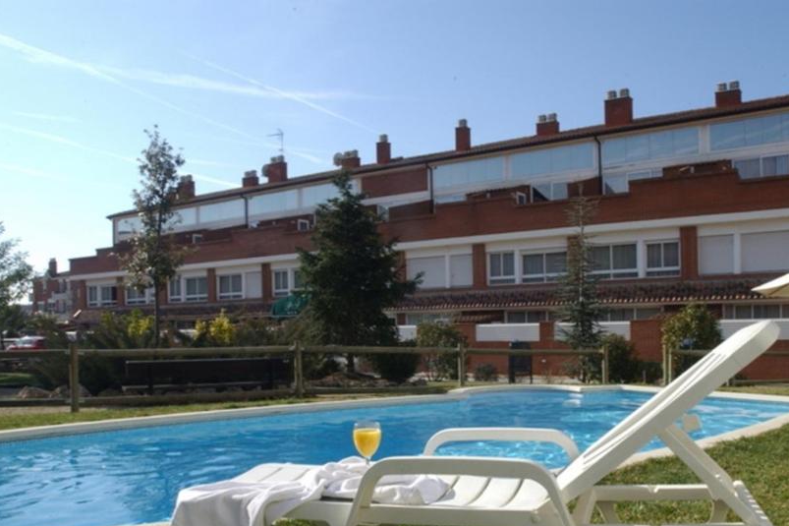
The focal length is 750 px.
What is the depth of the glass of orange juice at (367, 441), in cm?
375.4
